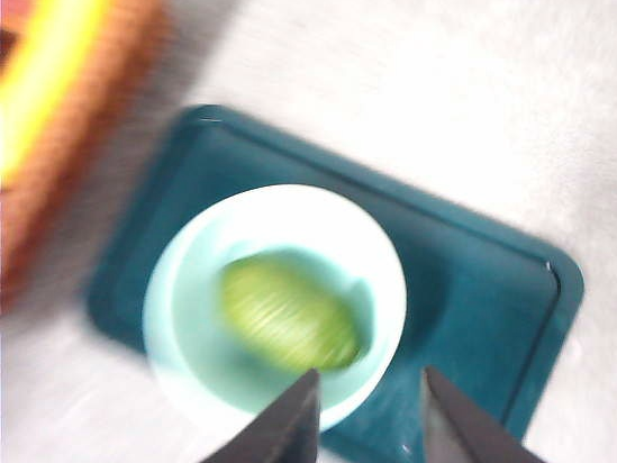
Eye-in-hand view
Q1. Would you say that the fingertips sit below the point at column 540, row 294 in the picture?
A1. Yes.

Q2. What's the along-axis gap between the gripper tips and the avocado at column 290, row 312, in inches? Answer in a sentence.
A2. Moving straight along its axis, the tool tip reaches the level of the avocado at column 290, row 312 after 4.5 in.

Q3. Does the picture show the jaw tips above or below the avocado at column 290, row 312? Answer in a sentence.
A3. In the picture, the jaw tips are below the avocado at column 290, row 312.

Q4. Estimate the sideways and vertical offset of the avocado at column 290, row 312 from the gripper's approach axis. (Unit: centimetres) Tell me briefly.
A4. It's 3.8 cm to the left and 3.8 cm down.

